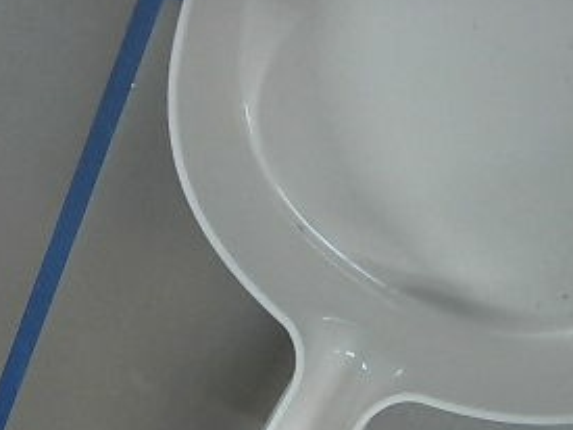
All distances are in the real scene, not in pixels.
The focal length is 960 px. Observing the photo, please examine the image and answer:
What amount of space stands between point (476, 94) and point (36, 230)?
18.5 cm

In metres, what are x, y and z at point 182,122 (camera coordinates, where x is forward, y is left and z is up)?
(0.341, 0.036, 0.032)

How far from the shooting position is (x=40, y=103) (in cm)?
39.0

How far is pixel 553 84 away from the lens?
333 mm

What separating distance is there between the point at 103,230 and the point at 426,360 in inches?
5.50

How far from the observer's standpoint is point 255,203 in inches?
13.75

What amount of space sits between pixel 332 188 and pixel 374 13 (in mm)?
63

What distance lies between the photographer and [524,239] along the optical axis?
13.37 inches

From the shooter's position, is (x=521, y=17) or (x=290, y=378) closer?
(x=521, y=17)

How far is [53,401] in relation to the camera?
0.40 m

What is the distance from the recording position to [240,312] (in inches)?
14.79

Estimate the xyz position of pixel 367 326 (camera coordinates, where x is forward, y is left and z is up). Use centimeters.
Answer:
(34.7, -2.9, -4.0)

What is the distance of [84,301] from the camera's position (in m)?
0.40

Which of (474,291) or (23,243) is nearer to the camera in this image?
(474,291)

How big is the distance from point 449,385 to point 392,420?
0.121 feet

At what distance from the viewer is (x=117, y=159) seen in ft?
1.26

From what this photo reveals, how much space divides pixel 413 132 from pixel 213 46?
0.08 m

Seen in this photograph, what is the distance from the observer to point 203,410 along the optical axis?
383 mm

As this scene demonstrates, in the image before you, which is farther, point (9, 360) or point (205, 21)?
point (9, 360)

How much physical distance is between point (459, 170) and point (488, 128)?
18 mm

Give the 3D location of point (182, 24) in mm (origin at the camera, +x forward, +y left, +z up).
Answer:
(339, 36, 66)
